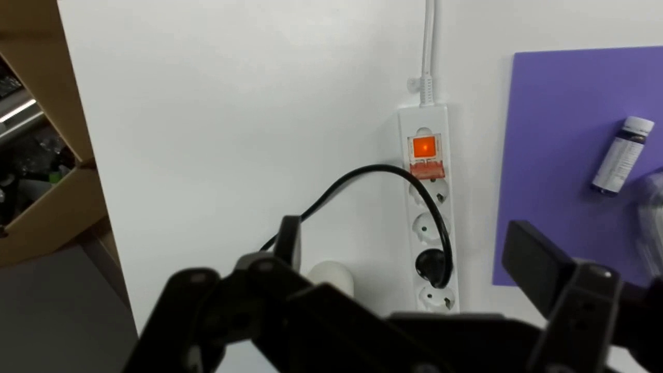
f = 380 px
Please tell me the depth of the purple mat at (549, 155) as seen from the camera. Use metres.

0.400 m

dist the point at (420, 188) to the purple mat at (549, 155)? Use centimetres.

14.1 cm

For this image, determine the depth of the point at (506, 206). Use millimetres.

423 mm

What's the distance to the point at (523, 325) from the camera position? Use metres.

0.094 m

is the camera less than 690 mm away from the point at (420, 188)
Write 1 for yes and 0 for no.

1

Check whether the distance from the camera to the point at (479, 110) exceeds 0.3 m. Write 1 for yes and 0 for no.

1

